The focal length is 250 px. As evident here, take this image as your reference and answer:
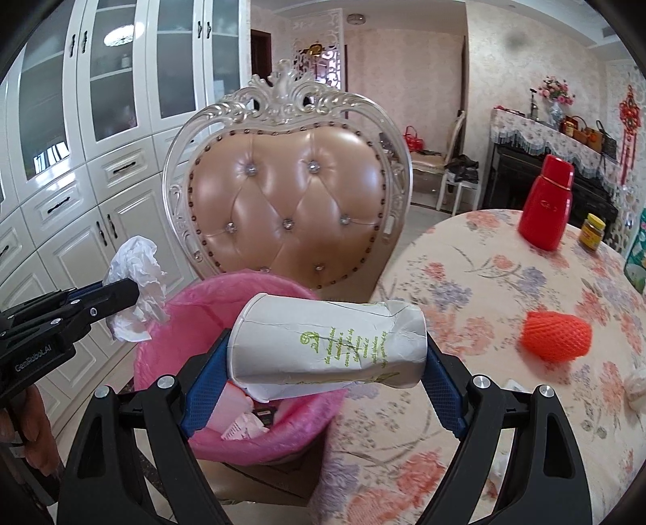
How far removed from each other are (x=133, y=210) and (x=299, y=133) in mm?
1006

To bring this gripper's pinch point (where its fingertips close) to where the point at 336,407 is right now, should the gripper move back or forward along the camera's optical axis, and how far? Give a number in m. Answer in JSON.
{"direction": "forward", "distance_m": 0.067}

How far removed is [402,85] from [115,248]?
13.202 feet

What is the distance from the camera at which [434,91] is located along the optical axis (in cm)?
274.5

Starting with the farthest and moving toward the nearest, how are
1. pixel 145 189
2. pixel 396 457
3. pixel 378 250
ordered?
1. pixel 145 189
2. pixel 378 250
3. pixel 396 457

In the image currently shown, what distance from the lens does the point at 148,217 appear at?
1028mm

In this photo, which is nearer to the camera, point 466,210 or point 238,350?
point 238,350

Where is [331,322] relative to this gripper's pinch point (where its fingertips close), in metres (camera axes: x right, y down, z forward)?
(0.002, -0.013, -0.025)

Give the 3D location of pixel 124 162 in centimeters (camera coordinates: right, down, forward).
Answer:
(-93.2, -48.6, 80.1)

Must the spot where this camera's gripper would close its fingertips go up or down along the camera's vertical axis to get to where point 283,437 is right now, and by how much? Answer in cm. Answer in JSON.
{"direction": "down", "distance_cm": 10.0}

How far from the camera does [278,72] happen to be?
15.87 inches

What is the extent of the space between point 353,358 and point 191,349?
0.324 meters

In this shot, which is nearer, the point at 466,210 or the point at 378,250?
the point at 378,250

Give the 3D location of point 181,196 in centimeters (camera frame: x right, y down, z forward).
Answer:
(-30.3, -14.9, 44.8)

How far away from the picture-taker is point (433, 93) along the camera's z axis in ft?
9.113

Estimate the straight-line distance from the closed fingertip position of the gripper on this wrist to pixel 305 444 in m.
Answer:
0.132

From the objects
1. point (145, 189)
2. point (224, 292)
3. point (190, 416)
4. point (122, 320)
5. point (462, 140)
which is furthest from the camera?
point (462, 140)

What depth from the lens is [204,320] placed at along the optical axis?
33.4 centimetres

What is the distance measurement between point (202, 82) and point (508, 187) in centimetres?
245.3

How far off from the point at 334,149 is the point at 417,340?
449 mm

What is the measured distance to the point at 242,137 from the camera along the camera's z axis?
44.2 cm

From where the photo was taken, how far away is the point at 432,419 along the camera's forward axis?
0.201 metres

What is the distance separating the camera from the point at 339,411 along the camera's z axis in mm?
218

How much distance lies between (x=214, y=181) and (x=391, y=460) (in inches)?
20.84

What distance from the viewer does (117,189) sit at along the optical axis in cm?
81.5

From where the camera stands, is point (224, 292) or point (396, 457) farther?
point (224, 292)

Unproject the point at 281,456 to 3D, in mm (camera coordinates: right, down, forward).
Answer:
(-38, 168, 171)
